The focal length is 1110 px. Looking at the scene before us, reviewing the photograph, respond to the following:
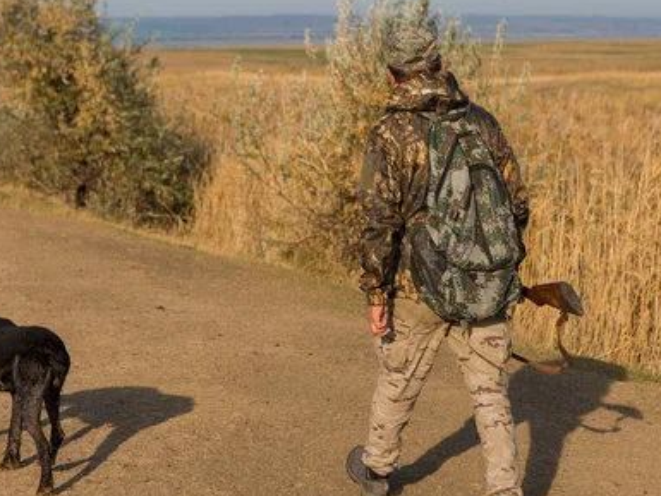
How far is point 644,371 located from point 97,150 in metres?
10.5

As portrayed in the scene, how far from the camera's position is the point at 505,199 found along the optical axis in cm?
505

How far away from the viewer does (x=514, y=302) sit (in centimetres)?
508

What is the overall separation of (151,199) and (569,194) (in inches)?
329

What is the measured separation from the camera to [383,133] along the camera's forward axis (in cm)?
505

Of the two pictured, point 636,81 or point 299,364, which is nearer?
point 299,364

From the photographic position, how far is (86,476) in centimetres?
595

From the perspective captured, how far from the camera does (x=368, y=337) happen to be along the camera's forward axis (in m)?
9.42

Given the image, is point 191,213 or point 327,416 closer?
point 327,416

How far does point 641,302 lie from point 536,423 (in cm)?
315

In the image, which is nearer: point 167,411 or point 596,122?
point 167,411

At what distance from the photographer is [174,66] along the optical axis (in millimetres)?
77175

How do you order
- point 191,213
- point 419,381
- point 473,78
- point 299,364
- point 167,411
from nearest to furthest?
point 419,381 → point 167,411 → point 299,364 → point 473,78 → point 191,213

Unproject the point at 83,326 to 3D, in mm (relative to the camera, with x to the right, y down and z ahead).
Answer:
(-2052, 656, 9158)

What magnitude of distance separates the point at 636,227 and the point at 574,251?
619 mm

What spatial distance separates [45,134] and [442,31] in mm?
7571

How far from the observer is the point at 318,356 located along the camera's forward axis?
28.5 ft

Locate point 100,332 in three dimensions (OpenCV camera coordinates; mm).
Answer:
(-1882, 689, 9034)

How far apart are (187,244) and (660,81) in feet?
119

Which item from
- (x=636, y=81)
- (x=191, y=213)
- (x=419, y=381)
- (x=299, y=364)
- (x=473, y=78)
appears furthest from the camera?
(x=636, y=81)

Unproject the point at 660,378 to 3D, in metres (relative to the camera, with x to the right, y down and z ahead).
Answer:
(2.63, 1.04, 9.05)

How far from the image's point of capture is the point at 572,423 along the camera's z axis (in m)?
7.42

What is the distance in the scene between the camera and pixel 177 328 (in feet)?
30.3
